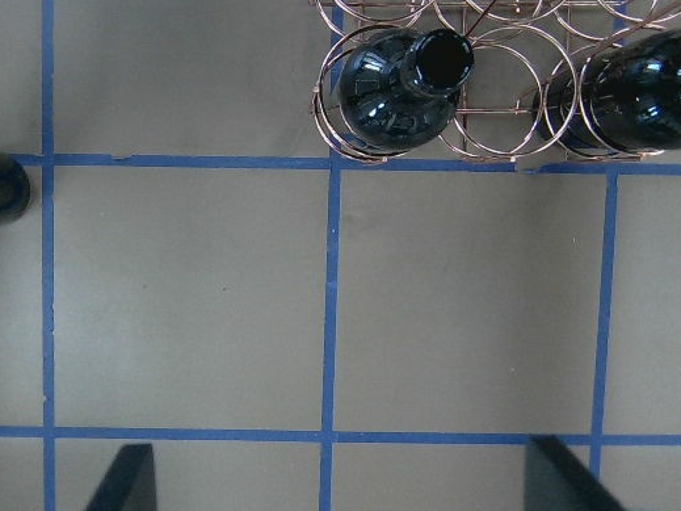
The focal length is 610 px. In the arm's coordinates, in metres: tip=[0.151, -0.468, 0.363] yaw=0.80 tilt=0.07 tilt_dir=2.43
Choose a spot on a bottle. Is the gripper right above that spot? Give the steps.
Bottle: pixel (408, 105)
Going straight down, the gripper lands at: (308, 289)
Error right in the picture ≈ 0.053 m
Error up in the picture ≈ 0.122 m
Picture right, in the arm's axes = (cos(yaw), sin(yaw)) = (cos(0.80), sin(0.80)) = (0.697, 0.717)
Picture up, in the arm's axes = (-sin(yaw), cos(yaw)) = (-0.717, 0.697)
Move = error right × picture right + error up × picture up = 0.053 × (0.697, 0.717) + 0.122 × (-0.717, 0.697) = (-0.051, 0.123) m
New position = tip + move = (0.151, -0.468) + (-0.051, 0.123) = (0.100, -0.345) m
Distance to move = √((-0.051)² + 0.123²) = 0.133 m
Lined up (within 0.02 m)? 0.133 ≥ 0.02, so no
